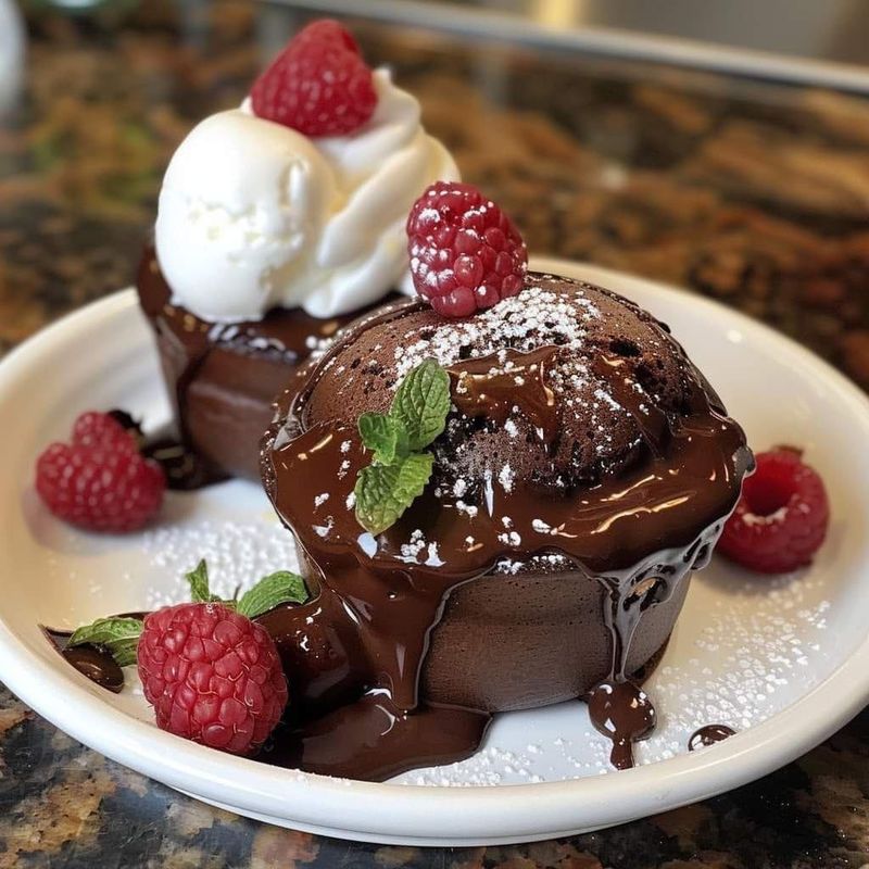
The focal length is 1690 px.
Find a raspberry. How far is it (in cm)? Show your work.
Position in the image: (212, 676)
Opposite edges: (151, 614), (267, 737)
Apparent span = √((267 - 151)² + (737 - 614)²) = 169 px
Physical span ≈ 2.6 cm
Depth = focal length × physical span / apparent span = 1690 × 2.6 / 169 = 26.0 cm
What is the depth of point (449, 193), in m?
0.278
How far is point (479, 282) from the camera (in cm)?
27.5
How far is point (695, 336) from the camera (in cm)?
36.6
